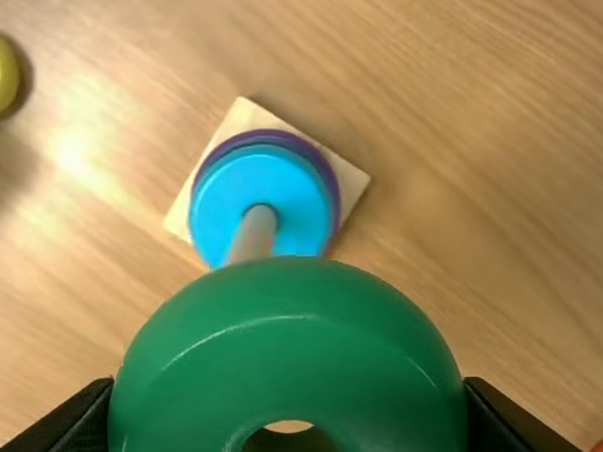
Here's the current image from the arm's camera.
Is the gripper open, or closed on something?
Closed on a green ring

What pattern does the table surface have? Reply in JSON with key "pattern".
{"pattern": "wood grain"}

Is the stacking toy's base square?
Yes, it is.

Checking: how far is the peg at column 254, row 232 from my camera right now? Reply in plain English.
Around 188 mm.

